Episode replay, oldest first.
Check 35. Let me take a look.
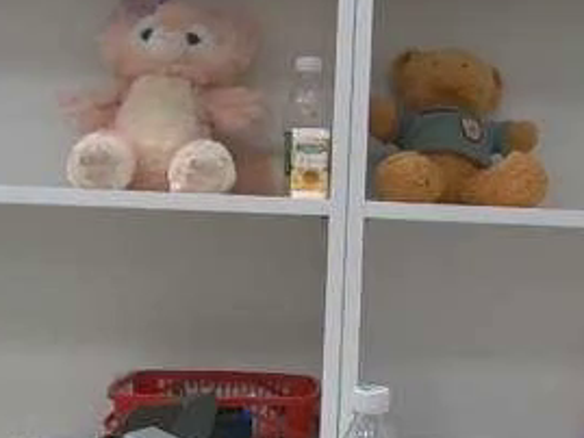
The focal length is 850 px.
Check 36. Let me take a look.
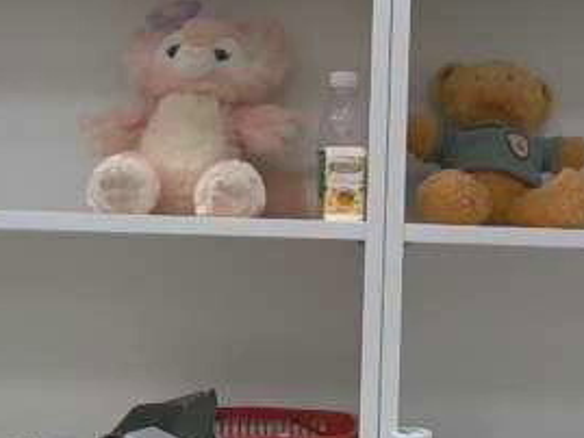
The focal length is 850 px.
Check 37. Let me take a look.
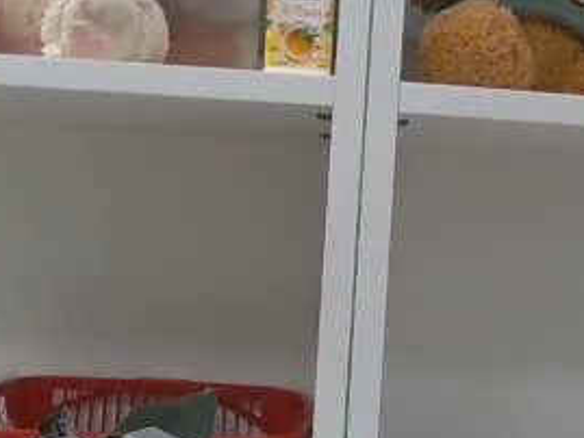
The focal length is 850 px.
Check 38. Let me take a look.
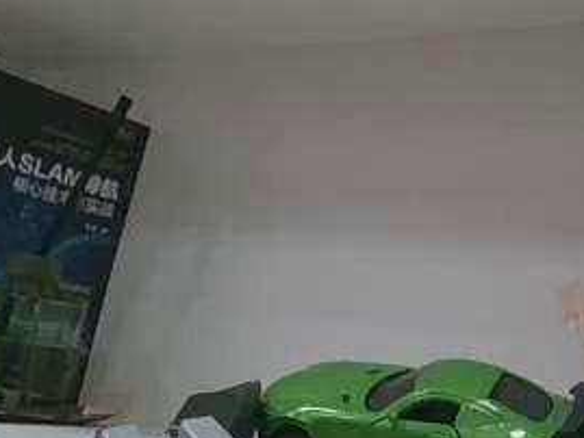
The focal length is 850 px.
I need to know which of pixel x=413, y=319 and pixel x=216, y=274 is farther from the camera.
Pixel x=216, y=274
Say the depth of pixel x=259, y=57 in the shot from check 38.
73.4 cm
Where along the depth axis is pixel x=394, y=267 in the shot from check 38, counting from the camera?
61.9 cm
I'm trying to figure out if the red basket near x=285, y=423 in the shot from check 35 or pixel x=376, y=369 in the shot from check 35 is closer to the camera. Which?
The red basket near x=285, y=423 in the shot from check 35
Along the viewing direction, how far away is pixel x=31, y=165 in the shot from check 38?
71.6 cm
